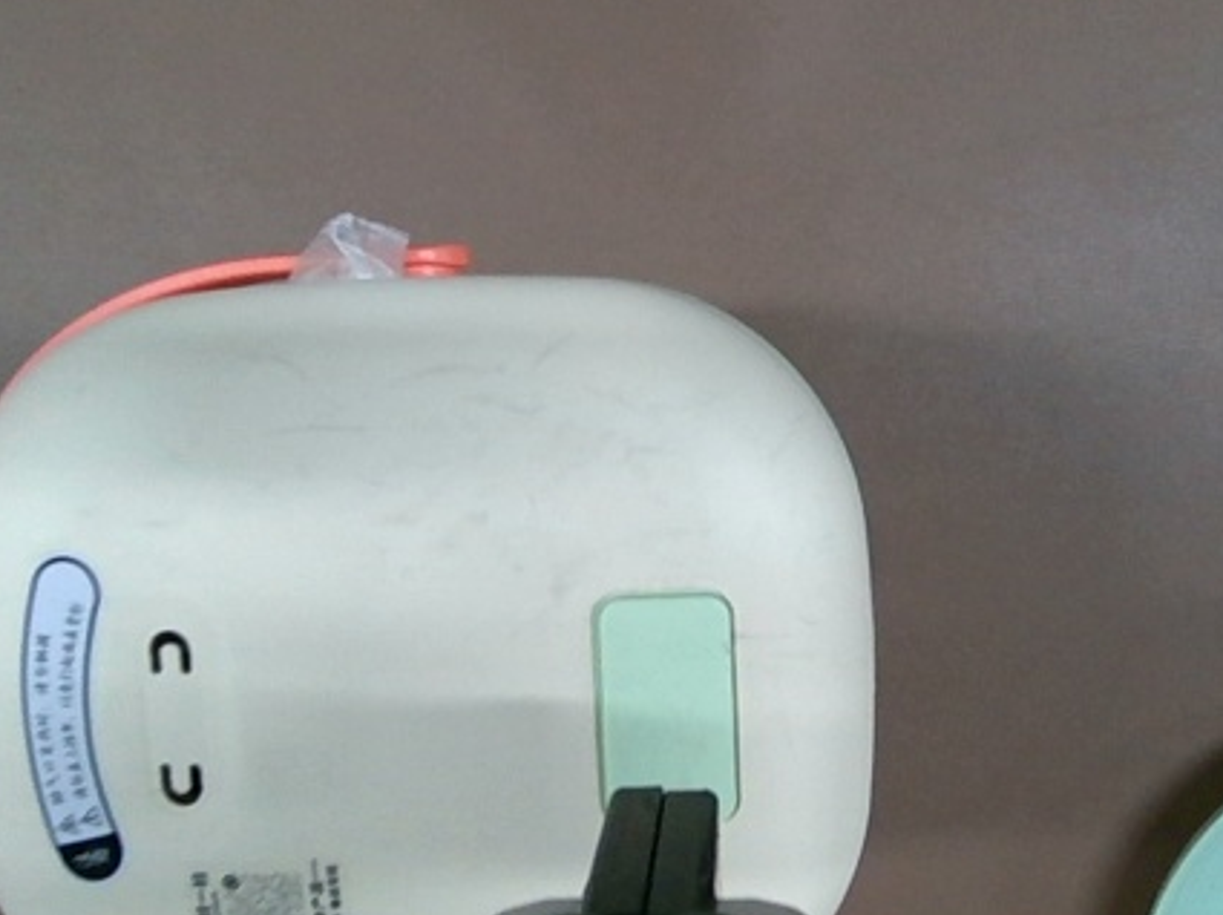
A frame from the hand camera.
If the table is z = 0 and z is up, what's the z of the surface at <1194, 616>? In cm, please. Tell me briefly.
It's 0.0cm up.
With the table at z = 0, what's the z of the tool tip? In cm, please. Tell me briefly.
The tips are 23.6cm up.
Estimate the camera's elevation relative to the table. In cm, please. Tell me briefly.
The camera is at 38.5cm.
